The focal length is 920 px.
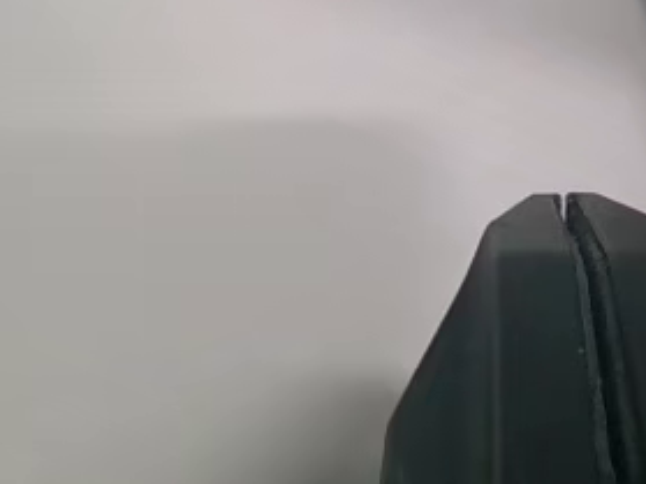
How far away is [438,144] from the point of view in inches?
5.09

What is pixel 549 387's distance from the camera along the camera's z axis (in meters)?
0.062

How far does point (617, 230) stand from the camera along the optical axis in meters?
0.075

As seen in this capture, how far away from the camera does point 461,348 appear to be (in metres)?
0.068

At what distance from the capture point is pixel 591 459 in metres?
0.058

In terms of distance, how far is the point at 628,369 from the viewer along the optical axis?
0.063 metres

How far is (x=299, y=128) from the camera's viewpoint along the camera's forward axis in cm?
12.7

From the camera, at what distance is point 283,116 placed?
0.128 metres
